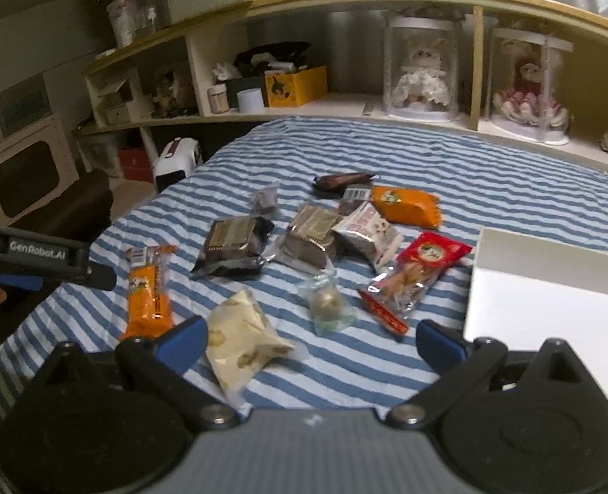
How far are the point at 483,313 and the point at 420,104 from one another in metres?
0.484

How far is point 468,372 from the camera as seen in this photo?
0.223ft

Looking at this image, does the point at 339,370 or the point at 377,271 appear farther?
the point at 377,271

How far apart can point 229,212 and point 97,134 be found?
4.088ft

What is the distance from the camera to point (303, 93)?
0.765 m

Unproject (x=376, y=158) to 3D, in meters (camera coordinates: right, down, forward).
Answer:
(0.114, -0.141, 0.492)

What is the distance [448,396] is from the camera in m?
0.060

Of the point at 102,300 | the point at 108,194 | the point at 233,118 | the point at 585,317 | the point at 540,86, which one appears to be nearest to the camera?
the point at 585,317

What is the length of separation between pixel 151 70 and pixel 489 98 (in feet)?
3.969

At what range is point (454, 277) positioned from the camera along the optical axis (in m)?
0.309

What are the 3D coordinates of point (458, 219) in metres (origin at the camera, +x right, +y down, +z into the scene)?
(0.191, -0.034, 0.366)

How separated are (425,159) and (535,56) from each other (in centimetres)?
36.3

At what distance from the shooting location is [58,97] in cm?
143.6

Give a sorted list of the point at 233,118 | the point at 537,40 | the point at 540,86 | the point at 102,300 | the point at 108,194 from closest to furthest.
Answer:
1. the point at 102,300
2. the point at 537,40
3. the point at 540,86
4. the point at 108,194
5. the point at 233,118

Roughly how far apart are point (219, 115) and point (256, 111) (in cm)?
11.6

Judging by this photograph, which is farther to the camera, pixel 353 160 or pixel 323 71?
pixel 323 71

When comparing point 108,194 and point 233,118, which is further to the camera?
point 233,118

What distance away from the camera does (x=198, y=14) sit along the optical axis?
0.604 meters

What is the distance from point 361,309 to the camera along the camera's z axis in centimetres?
29.4

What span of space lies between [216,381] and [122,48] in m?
1.112

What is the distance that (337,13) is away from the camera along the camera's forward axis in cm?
75.8

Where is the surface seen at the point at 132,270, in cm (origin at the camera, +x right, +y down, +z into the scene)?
(-18.1, 2.4, 30.6)

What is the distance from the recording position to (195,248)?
14.63 inches
